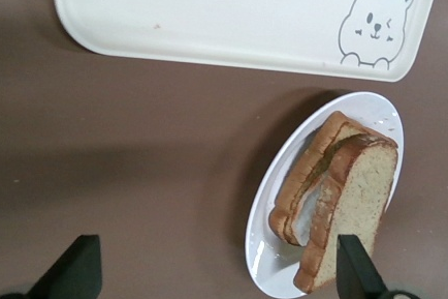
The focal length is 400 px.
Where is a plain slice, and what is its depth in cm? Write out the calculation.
Pixel: (305, 177)
Edges: (277, 235), (356, 121)
Apparent size = sqrt((356 - 277)**2 + (235 - 121)**2) = 139 px
Real size ~ 13.1 cm
Distance from the camera = focal length * real size / apparent size = 400 * 13.1 / 139 = 37.7 cm
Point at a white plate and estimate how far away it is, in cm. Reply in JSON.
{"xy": [273, 260], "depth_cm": 38.9}
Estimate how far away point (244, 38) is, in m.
0.309
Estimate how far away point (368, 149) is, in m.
0.352
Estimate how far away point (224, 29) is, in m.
0.295
